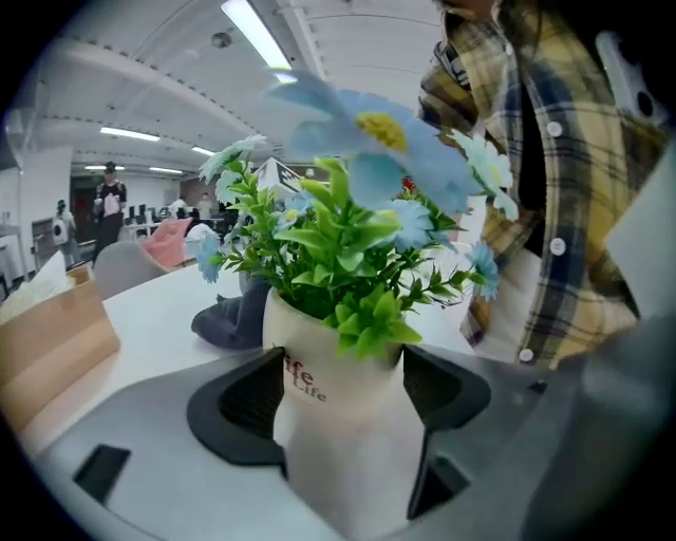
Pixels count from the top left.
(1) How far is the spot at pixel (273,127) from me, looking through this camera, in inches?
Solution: 103.7 in
